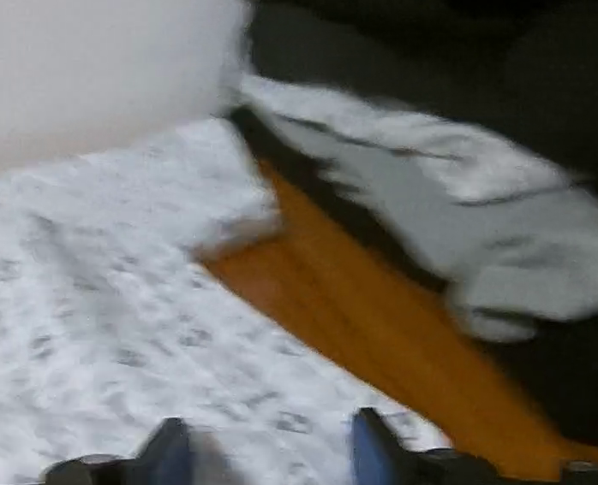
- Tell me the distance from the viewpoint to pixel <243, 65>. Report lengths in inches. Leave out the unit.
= 17.1
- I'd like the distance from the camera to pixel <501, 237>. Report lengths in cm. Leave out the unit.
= 19.4
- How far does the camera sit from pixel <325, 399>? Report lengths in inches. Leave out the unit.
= 6.6
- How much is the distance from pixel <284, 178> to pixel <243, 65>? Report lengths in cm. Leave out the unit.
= 12.7
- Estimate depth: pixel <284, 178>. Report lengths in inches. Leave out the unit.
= 13.8
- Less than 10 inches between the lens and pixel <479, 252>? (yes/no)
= yes
